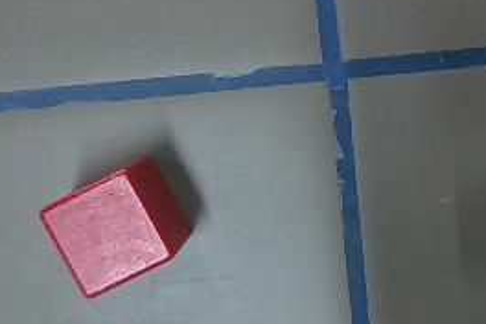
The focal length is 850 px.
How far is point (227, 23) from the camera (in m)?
0.427
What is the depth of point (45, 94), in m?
0.433
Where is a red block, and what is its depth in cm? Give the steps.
Location: (118, 227)
Edge pixels: (64, 255), (174, 200)
Size in pixels = sqrt((174 - 64)^2 + (255 - 200)^2) = 123 px
True size ≈ 6.1 cm
Depth = focal length * true size / size in pixels = 850 * 6.1 / 123 = 42.2 cm
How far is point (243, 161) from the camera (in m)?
0.441
